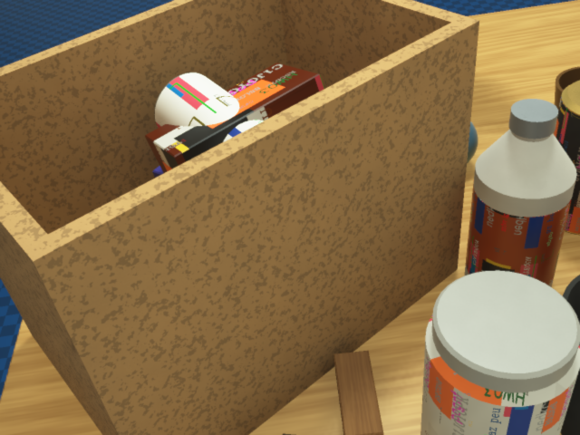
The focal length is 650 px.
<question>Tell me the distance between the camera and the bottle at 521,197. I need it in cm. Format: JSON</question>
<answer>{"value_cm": 43.9}</answer>
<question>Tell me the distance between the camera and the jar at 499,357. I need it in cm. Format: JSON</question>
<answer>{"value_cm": 31.8}</answer>
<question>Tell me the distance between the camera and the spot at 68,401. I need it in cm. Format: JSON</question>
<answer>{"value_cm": 48.4}</answer>
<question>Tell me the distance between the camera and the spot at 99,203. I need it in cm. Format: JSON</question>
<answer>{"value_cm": 51.0}</answer>
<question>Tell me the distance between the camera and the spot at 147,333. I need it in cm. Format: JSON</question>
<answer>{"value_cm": 33.8}</answer>
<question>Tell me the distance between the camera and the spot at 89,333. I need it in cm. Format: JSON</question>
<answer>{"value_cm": 31.2}</answer>
